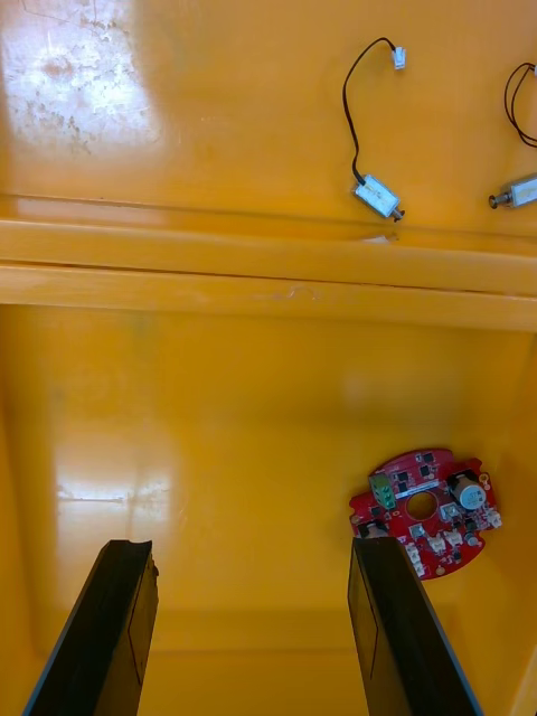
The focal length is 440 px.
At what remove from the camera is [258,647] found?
32.2cm

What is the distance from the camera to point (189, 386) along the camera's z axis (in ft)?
0.814

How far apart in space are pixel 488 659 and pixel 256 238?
0.322 meters

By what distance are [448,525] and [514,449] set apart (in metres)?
0.063

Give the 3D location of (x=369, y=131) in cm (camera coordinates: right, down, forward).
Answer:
(5.4, -10.3, 20.9)

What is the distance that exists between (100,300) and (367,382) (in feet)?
0.516

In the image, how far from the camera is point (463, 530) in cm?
27.7

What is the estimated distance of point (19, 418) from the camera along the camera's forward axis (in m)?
0.249

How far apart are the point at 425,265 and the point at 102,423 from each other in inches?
7.52

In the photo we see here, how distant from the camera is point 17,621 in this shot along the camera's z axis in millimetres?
286

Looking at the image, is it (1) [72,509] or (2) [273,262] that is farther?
(1) [72,509]

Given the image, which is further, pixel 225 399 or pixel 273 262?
pixel 225 399

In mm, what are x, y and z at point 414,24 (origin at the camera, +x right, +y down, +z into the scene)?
(71, -146, 196)

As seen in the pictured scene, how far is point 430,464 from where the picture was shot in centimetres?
27.0

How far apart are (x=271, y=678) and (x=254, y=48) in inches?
15.59

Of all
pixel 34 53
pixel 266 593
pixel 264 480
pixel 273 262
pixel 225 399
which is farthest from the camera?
pixel 266 593

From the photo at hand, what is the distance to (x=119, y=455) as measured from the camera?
260 mm

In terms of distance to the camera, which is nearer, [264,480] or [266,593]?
[264,480]

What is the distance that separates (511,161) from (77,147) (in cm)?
21.2

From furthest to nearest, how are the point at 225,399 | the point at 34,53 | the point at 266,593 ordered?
the point at 266,593, the point at 225,399, the point at 34,53

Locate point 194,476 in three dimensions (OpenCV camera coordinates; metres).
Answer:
(-0.039, 0.079, 0.268)

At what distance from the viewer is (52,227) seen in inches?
6.04

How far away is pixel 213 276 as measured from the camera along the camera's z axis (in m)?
0.164
